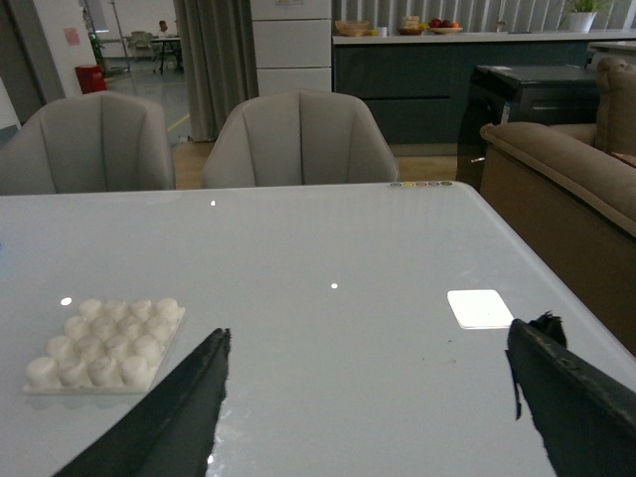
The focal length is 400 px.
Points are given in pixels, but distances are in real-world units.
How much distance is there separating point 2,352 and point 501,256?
27.51 inches

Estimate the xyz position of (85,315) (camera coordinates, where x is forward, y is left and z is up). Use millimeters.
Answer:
(475, 282, -87)

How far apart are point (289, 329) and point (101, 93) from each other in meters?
0.909

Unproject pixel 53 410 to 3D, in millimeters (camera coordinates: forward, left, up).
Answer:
(395, 268, -169)

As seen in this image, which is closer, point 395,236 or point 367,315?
point 367,315

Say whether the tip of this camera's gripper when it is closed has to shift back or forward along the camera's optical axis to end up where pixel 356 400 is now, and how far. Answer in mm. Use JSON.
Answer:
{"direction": "forward", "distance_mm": 303}

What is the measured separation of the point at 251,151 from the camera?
1.016 m

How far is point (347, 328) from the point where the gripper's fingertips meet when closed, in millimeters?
404

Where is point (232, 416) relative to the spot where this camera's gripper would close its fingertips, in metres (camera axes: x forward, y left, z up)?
(0.288, 0.093, -0.148)

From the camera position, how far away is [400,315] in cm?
51.5

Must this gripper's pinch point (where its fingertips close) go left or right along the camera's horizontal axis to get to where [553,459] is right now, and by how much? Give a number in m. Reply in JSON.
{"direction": "right", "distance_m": 0.042}

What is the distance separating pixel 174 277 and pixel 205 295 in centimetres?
7.4

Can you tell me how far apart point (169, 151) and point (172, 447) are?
1047 millimetres

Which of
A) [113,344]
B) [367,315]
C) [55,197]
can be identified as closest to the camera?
[113,344]

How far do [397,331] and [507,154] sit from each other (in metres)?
1.228

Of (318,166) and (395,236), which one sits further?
(318,166)

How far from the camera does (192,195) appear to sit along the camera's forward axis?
34.11 inches

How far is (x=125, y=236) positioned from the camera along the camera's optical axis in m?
0.721

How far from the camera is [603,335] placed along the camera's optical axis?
0.471 metres

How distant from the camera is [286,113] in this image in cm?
101.0

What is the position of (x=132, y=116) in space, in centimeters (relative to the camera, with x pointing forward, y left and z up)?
(100.6, 47.7, 32.4)

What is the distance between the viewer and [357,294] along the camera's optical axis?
555 mm

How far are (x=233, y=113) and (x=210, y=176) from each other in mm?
198

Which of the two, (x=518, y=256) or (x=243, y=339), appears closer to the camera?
(x=243, y=339)

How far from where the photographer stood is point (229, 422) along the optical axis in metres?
0.383

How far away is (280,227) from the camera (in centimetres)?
73.8

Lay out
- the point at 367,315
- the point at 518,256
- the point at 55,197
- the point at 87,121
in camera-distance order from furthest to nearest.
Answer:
the point at 87,121 > the point at 55,197 > the point at 518,256 > the point at 367,315
